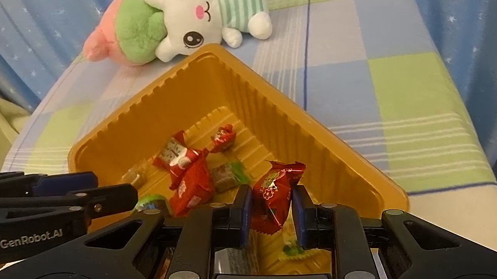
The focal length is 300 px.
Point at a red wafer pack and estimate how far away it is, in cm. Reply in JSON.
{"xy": [273, 191], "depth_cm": 13.7}
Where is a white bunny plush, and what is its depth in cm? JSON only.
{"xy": [208, 10], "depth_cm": 39.7}
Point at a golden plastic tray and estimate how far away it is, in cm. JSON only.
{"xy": [211, 90], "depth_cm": 33.5}
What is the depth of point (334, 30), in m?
0.392
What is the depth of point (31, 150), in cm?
44.7
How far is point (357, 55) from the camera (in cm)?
34.3
